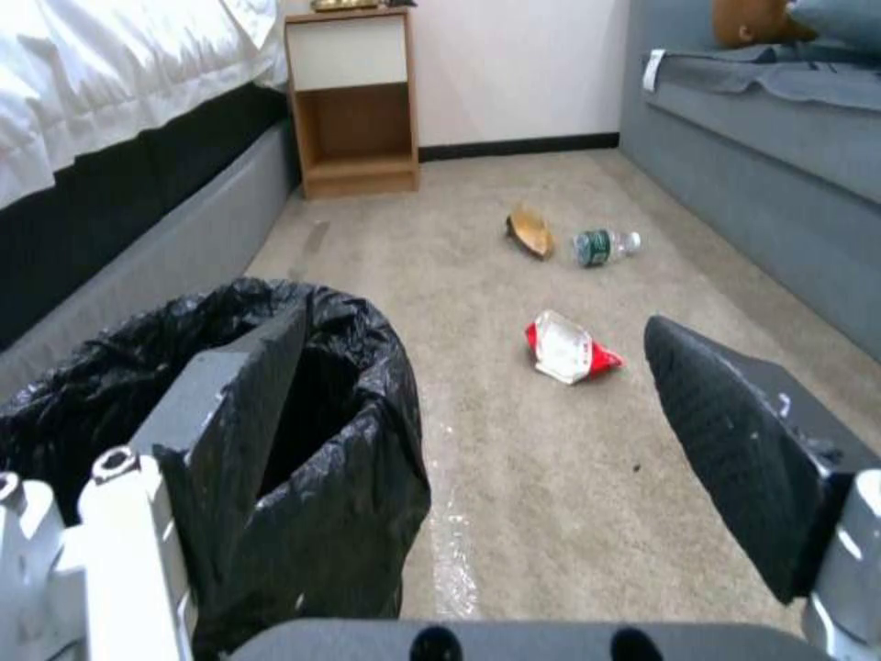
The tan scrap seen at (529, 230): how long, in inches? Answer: 6.1in
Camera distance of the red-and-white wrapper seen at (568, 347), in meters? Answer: 0.761m
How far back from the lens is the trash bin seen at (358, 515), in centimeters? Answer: 25.3cm
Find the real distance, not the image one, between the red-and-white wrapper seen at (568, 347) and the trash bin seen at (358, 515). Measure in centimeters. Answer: 57.5cm
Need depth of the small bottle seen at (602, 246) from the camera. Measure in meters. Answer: 1.048m
